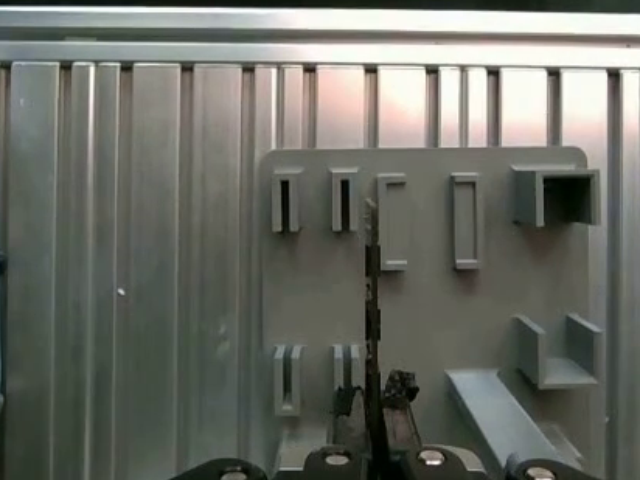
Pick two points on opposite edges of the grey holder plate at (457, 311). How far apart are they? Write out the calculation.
Physical size ≈ 20.5 cm
Opposite edges: (262, 302), (585, 299)
Apparent size = √((585 - 262)² + (302 - 299)²) = 323 px
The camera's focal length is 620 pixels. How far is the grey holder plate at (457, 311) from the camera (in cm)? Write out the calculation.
Distance from the camera = focal length × physical size / apparent size = 620 × 20.5 / 323 = 39.3 cm
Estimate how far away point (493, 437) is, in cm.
29.5
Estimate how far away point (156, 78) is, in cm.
39.8
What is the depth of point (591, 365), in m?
0.356
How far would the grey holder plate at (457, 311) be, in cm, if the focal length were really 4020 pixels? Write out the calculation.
Distance from the camera = focal length × physical size / apparent size = 4020 × 20.5 / 323 = 255.1 cm
